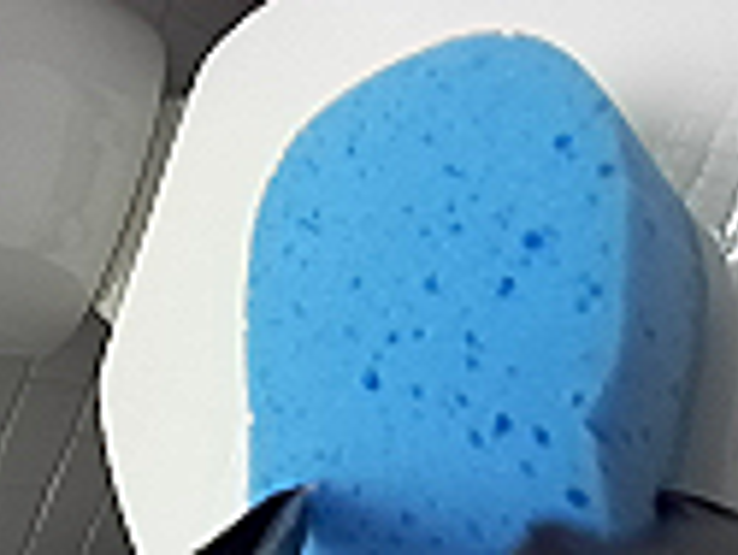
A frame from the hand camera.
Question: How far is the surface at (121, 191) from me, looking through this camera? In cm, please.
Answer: 45.3 centimeters.

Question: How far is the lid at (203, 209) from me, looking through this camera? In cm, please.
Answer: 36.4 centimeters.

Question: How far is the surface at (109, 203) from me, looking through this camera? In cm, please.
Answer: 45.0 centimeters.

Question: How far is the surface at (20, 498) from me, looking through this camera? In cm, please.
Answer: 70.2 centimeters.

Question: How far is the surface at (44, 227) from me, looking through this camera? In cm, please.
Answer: 42.2 centimeters.

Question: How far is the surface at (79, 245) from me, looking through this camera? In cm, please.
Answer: 44.8 centimeters.

